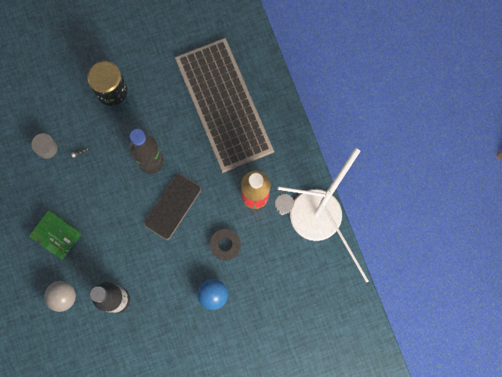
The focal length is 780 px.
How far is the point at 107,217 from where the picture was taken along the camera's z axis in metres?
1.778

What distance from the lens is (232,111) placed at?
1812mm

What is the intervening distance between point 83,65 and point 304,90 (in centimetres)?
113.4

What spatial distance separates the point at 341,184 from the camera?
274.6 cm

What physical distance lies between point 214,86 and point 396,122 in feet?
3.746

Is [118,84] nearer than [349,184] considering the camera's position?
Yes

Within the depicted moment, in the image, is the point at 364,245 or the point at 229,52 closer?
the point at 229,52

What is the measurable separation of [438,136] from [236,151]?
4.007 feet

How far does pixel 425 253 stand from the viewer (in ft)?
8.868

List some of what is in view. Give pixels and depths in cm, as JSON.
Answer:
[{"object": "bottle", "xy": [145, 151], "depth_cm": 163.7}]

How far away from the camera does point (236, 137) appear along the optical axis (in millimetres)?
1802

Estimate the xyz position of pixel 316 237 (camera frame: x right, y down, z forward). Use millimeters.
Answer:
(149, 111, 1760)

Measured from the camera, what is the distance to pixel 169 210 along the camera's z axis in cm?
177.4

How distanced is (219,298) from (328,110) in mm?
1276

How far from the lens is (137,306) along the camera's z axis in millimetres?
1741

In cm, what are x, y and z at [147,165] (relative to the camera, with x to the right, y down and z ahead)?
(-22.7, -5.1, 170.9)

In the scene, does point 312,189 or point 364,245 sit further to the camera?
point 364,245

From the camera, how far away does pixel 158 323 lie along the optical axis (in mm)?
1734
